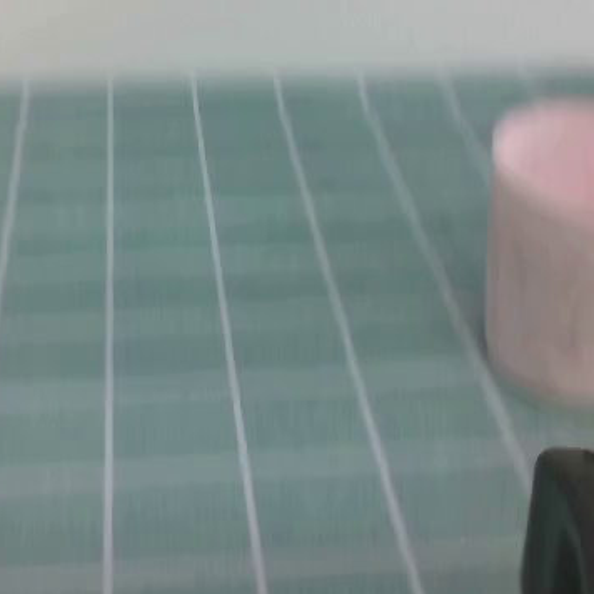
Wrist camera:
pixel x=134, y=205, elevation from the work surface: 0.0 cm
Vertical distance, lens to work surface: 26.4 cm
